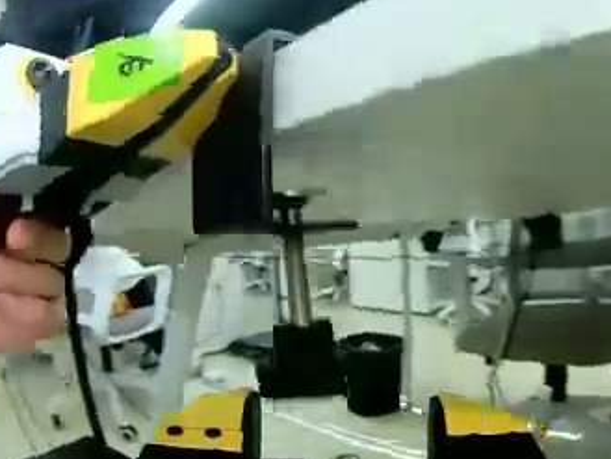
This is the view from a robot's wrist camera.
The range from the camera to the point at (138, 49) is 95 millimeters.
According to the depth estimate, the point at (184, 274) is 700 millimeters from the camera.
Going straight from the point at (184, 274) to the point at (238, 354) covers 1627 millimeters.
